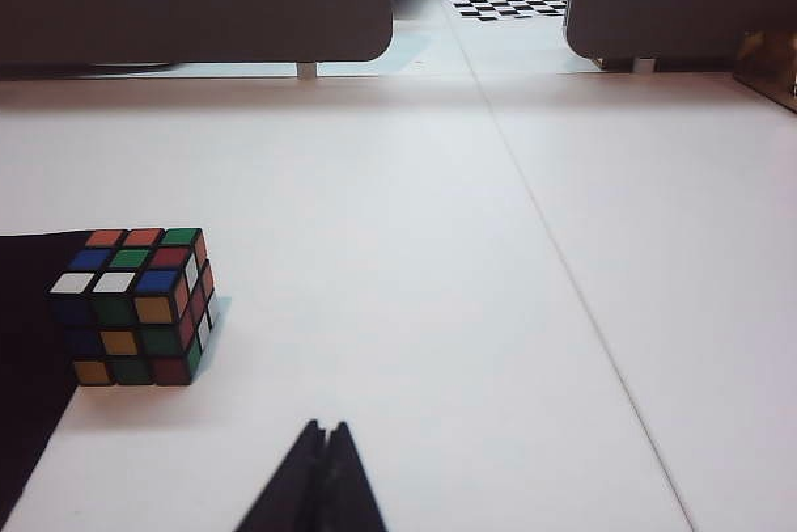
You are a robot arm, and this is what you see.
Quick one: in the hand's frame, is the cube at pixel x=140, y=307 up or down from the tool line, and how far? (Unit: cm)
It's 9.7 centimetres down in the gripper's frame.
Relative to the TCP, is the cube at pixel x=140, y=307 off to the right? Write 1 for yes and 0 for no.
0
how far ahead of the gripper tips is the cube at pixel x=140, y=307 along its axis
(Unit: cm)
The cube at pixel x=140, y=307 is 14.6 centimetres ahead.
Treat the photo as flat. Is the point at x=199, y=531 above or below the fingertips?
The point at x=199, y=531 appears below the fingertips in the photo.
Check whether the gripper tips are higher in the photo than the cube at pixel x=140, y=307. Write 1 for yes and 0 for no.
0.
